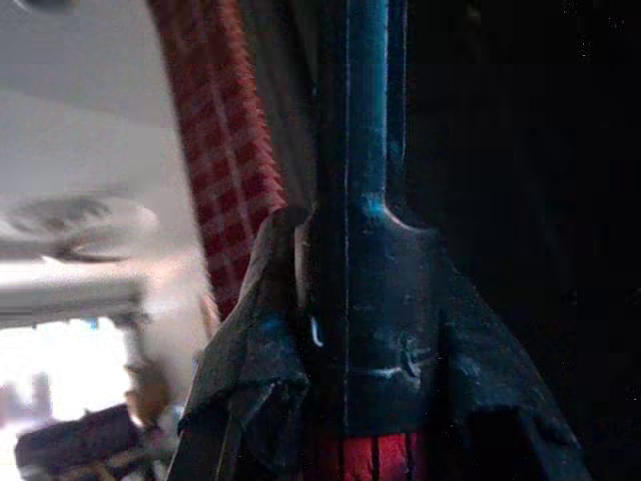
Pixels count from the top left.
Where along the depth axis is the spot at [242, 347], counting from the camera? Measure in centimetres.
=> 5.6
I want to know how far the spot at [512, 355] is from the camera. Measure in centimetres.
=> 5.8
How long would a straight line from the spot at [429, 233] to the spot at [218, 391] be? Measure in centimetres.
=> 3.7
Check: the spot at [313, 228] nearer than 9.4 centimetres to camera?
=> Yes.
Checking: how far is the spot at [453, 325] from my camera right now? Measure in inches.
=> 2.3
